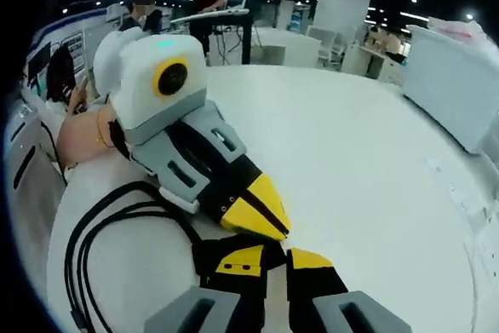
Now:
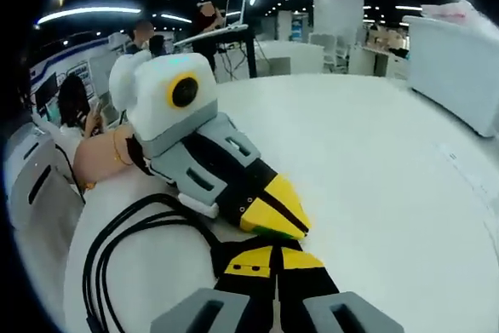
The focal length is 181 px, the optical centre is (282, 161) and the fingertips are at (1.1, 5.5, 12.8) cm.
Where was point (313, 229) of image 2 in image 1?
[293, 231]
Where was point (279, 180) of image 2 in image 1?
[263, 180]
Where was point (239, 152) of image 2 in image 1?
[225, 146]
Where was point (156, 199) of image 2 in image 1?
[137, 187]
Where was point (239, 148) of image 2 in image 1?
[225, 142]
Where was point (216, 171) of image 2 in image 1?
[199, 166]
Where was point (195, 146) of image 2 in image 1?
[179, 137]
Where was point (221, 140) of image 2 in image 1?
[207, 131]
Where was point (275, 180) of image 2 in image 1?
[259, 180]
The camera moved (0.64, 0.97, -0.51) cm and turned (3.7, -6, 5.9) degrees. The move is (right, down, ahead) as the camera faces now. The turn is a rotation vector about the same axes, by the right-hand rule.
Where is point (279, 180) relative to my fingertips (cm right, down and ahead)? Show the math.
In image 1: (263, 180)
Lens distortion: small
With the camera's turn undone = (263, 180) rotated by (-3.7, 6, -5.9) degrees = (285, 193)
Disparity in y = 193 − 180 = 13 px
Pixels from centre = 193 − 161 = 32 px
Depth = (focal length × move down − pixels from centre × move ahead) / disparity = (181 × 0.97 − 32 × (-0.51)) / 13 = (175.57 − (-16.32)) / 13 = 191.89 / 13 = 14.8 cm
Right of the camera = (x − centre x) × depth / focal length = (279 − 282) × 14.8 / 181 = -0.2 cm
Down from the camera = (y − centre y) × depth / focal length = (180 − 161) × 14.8 / 181 = 1.6 cm
Offset = (right, down, depth) − fingertips = (-0.2, 1.6, 14.8) − (1.1, 5.5, 12.8) = (-1.3, -3.9, 2.0) cm
If I closed now, would that point be between the fingertips? no
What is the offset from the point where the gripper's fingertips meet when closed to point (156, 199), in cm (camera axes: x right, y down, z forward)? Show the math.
In image 1: (137, 187)
Lens distortion: too large to triangulate
Depth by eye ≈ 16.3 cm
Right of the camera ≈ -14.1 cm
Down from the camera ≈ 4.3 cm
Offset = (right, down, depth) − fingertips = (-14.1, 4.3, 16.3) − (1.1, 5.5, 12.8) = (-15.2, -1.2, 3.5) cm
If I closed now, would that point be between the fingertips? no
